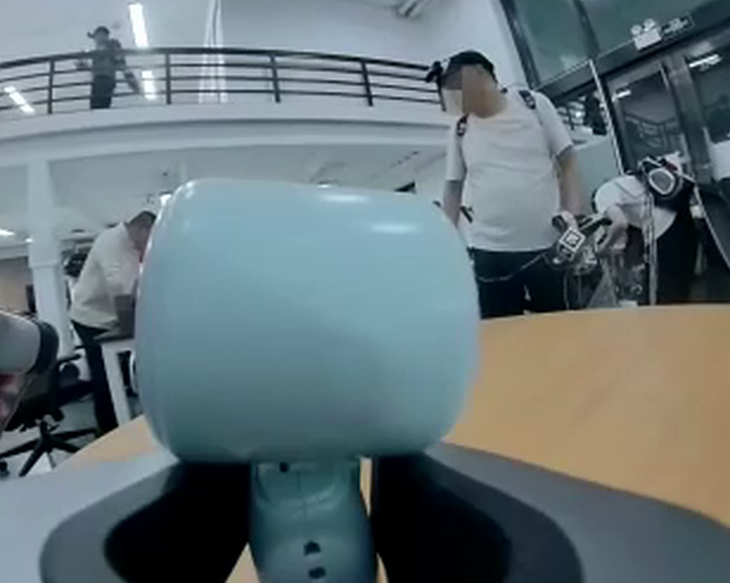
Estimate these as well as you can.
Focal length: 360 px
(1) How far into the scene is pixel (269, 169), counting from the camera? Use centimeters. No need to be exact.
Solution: 387 cm.
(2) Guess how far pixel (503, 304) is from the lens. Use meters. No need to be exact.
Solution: 1.37 m.
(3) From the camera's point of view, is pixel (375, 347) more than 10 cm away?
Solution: No.
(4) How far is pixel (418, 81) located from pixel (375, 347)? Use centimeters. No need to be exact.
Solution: 453 cm.
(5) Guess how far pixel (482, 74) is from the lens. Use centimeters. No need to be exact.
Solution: 116 cm.
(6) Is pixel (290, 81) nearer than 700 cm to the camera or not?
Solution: Yes.
